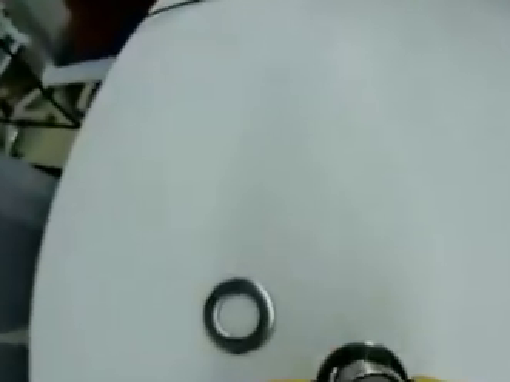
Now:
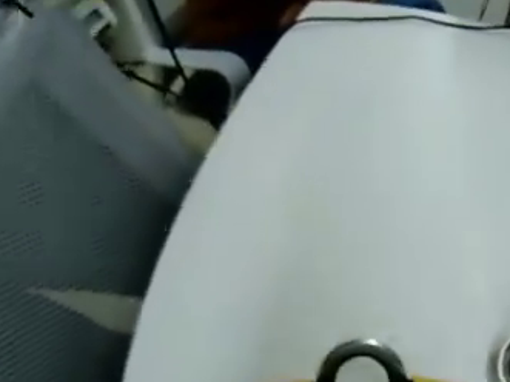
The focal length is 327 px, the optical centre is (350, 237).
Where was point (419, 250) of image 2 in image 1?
[235, 253]
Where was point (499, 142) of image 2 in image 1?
[343, 99]
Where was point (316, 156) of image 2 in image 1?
[140, 167]
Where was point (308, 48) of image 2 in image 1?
[151, 44]
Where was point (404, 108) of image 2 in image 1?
[232, 87]
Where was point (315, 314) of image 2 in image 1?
[144, 339]
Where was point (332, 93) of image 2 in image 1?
[162, 90]
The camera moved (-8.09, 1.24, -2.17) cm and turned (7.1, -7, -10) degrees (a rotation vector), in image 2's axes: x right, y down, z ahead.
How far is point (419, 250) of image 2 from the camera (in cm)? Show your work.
Same point in image 1: (235, 253)
Lens distortion: too large to triangulate
Estimated depth: about 18.5 cm
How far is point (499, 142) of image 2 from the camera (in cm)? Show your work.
Same point in image 1: (343, 99)
Lens distortion: too large to triangulate
Estimated depth: about 22.4 cm
